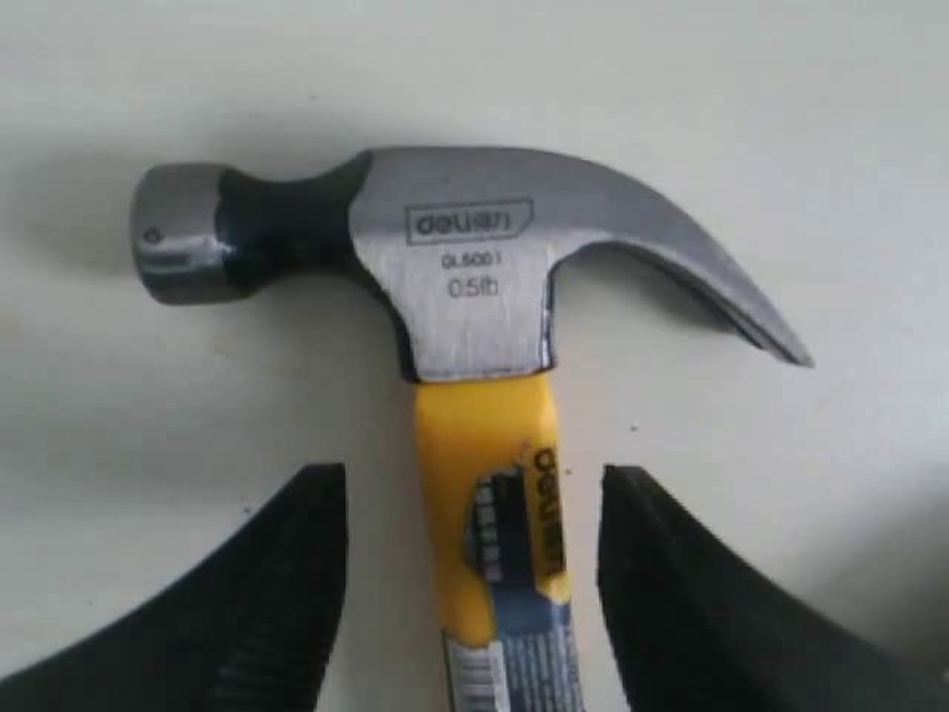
How far do the arm's fingertips sit from the hammer @ x=491, y=295? In mm, please. Return JSON.
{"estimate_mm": 37}
